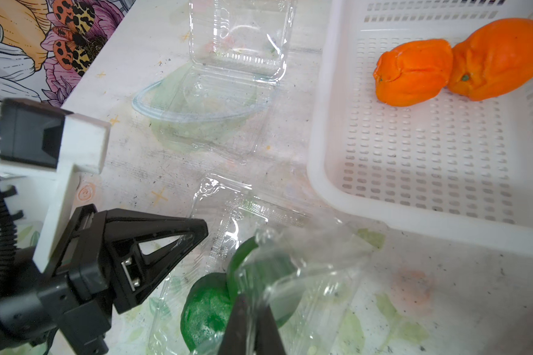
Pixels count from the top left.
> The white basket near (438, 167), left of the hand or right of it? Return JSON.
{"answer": "right"}
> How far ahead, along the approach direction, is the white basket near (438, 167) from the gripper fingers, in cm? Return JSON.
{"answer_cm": 16.8}
